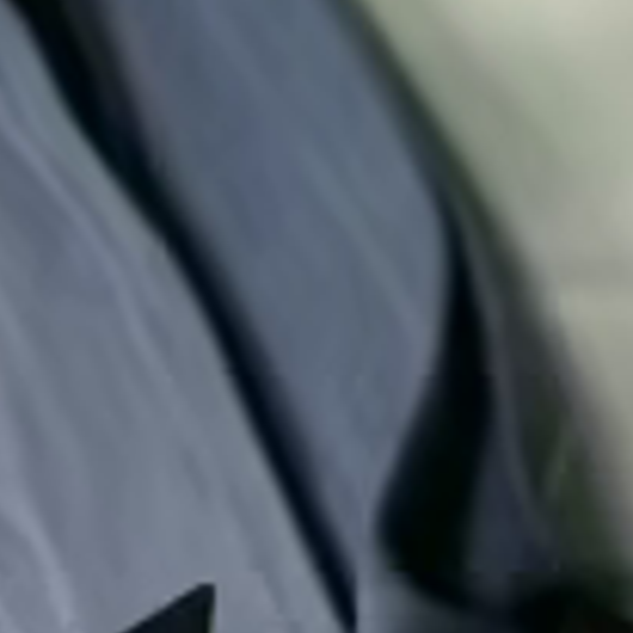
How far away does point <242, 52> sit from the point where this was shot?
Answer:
Looks like 6.8 in.
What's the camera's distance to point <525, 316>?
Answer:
6.4 in from the camera.
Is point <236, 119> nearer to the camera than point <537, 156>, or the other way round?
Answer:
It's point <537, 156>.
